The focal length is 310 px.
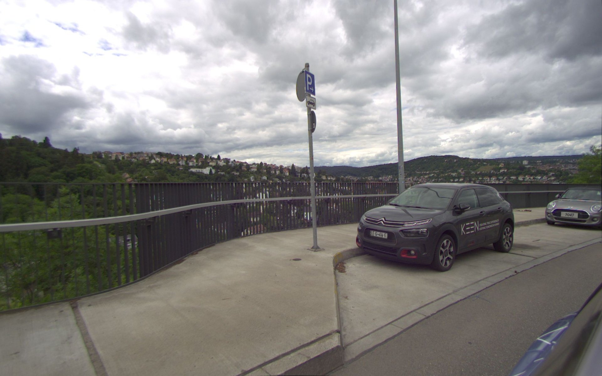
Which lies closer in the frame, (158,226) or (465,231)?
(158,226)

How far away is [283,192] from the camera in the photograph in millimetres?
8660

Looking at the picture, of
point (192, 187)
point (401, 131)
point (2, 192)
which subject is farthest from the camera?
point (401, 131)

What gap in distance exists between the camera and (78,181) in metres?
3.58

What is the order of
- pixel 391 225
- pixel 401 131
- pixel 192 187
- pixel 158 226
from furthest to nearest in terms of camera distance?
pixel 401 131 > pixel 192 187 > pixel 391 225 > pixel 158 226

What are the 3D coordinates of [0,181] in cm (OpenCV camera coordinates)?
(-302, -2, 317)

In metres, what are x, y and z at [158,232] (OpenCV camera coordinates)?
(-2.11, 0.70, 4.75)

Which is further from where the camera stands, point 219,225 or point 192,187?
point 219,225

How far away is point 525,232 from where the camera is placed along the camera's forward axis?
9447 millimetres

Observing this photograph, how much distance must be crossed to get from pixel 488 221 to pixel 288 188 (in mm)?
4836

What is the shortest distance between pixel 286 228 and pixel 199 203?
129 inches

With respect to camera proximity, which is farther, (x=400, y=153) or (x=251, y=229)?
(x=400, y=153)

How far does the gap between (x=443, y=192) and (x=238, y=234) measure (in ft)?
17.2

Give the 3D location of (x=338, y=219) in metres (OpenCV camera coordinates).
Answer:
(1.29, 1.07, 9.81)

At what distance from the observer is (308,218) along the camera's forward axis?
362 inches

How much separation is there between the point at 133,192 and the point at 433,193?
20.3ft

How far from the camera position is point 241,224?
24.9 feet

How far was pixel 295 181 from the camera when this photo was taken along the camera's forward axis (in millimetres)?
8834

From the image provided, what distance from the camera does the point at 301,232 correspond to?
8014 millimetres

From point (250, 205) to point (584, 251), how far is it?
7.71m

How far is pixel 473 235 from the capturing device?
19.6ft

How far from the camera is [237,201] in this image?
7207 millimetres

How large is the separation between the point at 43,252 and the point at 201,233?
4.82 m
